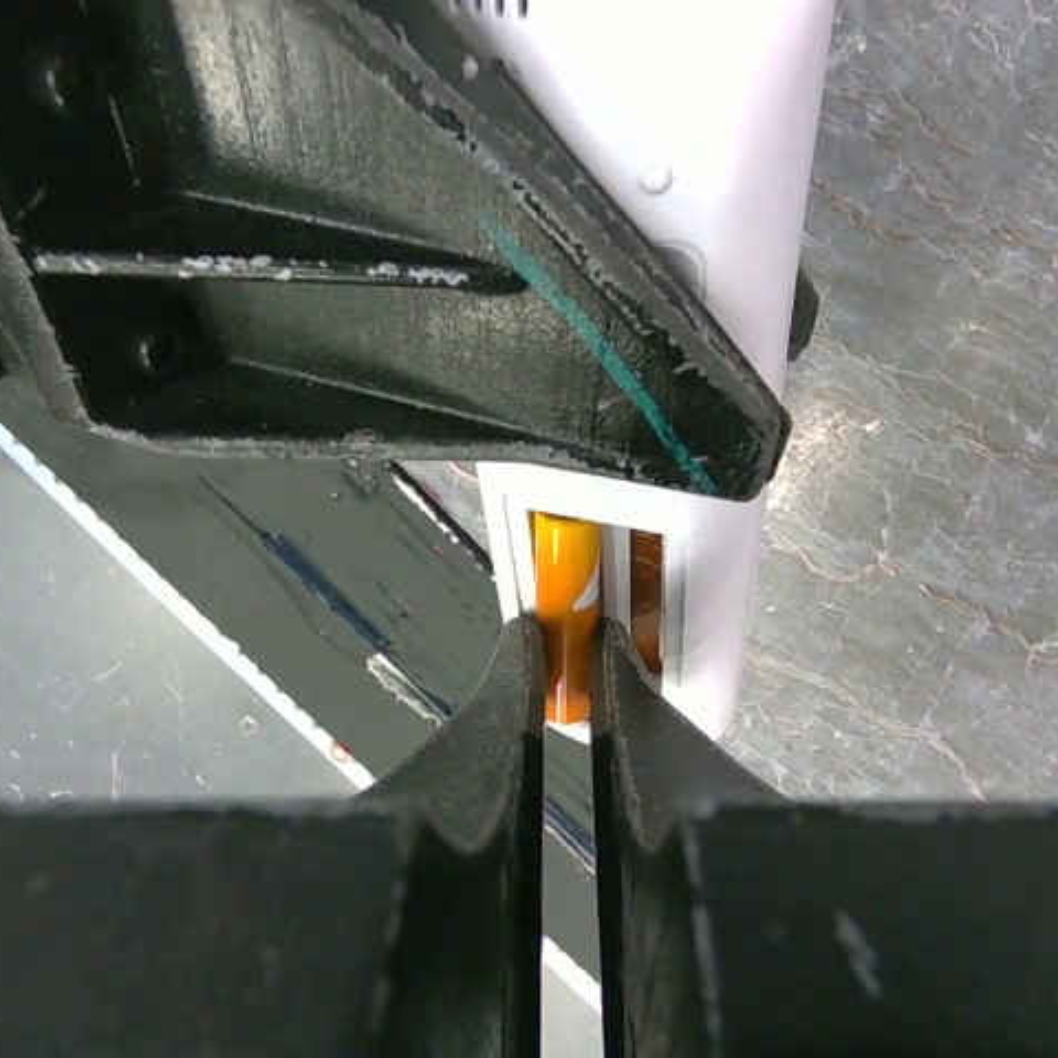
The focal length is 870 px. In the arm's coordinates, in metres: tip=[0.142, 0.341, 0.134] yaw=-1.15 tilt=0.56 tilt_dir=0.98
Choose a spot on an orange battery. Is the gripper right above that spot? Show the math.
Orange battery: pixel (567, 541)
Spot straight below the gripper: (567, 635)
Error right in the picture ≈ 0.004 m
Error up in the picture ≈ 0.023 m
Picture right, in the arm's axes = (cos(yaw), sin(yaw)) = (cos(-1.15), sin(-1.15)) = (0.408, -0.913)
Picture up, in the arm's axes = (-sin(yaw), cos(yaw)) = (0.913, 0.408)
Move = error right × picture right + error up × picture up = 0.004 × (0.408, -0.913) + 0.023 × (0.913, 0.408) = (0.023, 0.006) m
New position = tip + move = (0.142, 0.341) + (0.023, 0.006) = (0.165, 0.347) m
Distance to move = √(0.023² + 0.006²) = 0.024 m
Lined up (within 0.02 m)? 0.024 ≥ 0.02, so no
